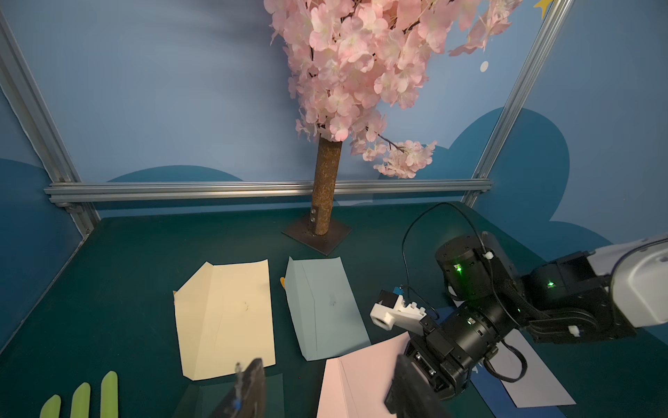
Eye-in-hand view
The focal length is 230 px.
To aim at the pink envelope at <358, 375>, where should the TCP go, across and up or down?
0.042 metres right and 0.245 metres down, then it's aligned.

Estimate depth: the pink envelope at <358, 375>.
Somewhere near 0.341 metres.

